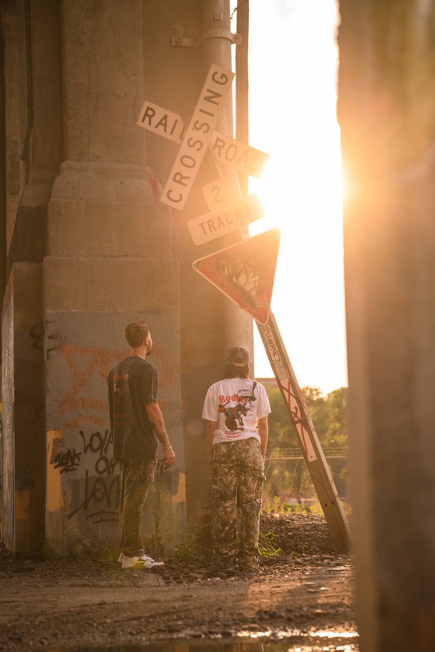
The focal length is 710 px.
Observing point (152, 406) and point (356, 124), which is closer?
point (356, 124)

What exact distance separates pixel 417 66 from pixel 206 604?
3271 millimetres

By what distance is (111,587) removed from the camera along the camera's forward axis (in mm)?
4980

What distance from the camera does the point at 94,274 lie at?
269 inches

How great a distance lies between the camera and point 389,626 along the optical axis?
5.90 ft

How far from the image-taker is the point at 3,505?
805 cm

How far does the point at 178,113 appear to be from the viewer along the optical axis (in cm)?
794

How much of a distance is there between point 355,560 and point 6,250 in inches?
480

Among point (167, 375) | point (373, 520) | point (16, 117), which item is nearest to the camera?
point (373, 520)

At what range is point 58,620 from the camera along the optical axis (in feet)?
12.7

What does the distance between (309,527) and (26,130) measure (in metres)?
5.50

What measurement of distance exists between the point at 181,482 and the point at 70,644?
130 inches

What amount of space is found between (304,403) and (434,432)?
496 cm

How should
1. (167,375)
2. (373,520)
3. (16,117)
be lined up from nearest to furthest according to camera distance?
(373,520) < (167,375) < (16,117)

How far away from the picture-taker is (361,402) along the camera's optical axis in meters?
1.94

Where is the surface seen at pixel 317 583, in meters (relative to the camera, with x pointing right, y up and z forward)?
(0.69, -1.76, 4.82)

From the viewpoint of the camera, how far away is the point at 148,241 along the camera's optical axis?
7.11m

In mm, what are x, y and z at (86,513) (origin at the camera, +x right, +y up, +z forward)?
(-1200, -1712, 6445)

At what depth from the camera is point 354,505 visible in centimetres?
202

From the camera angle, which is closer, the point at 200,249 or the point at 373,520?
the point at 373,520

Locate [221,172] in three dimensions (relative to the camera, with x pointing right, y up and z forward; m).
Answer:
(0.04, 1.55, 7.12)

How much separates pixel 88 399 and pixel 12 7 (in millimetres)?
9898
